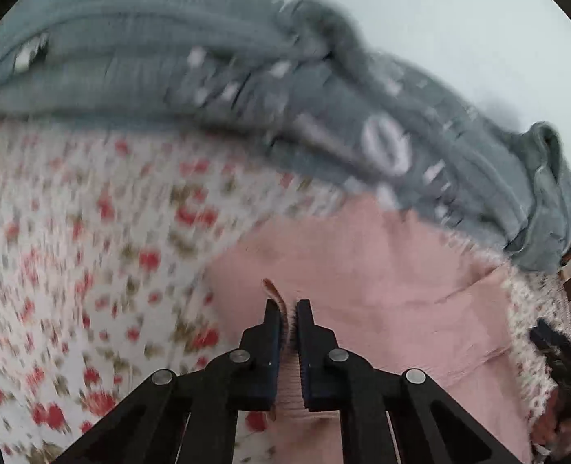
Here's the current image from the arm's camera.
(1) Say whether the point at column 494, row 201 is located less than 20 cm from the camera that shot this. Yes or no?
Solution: No.
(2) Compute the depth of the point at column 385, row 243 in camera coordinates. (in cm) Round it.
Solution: 28 cm.
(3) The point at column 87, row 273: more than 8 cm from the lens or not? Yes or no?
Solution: Yes.
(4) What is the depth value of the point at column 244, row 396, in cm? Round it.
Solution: 6 cm.
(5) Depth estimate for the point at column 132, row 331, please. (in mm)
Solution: 143 mm.
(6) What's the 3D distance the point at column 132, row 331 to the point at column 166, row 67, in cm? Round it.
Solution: 27 cm.
